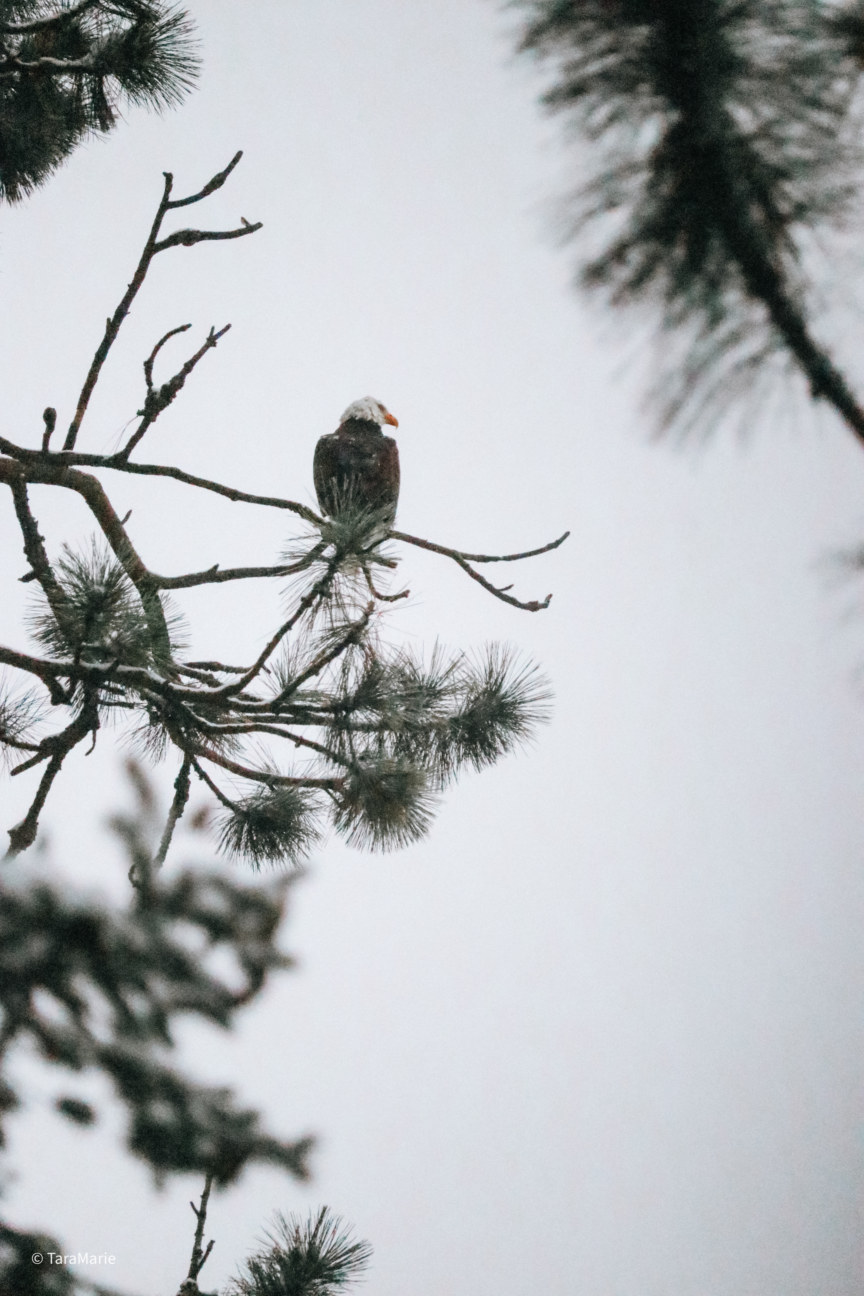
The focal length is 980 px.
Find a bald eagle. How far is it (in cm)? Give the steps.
Pixel: (358, 460)
Endpoints: (333, 516), (371, 397)
Size in pixels = sqrt((371 - 333)^2 + (516 - 397)^2) = 125 px
Real size: about 61.0 cm
Distance from the camera = focal length * real size / size in pixels = 980 * 61.0 / 125 = 478.2 cm
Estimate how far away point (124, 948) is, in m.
1.475
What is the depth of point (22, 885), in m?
1.401
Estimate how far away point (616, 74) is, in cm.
133.8
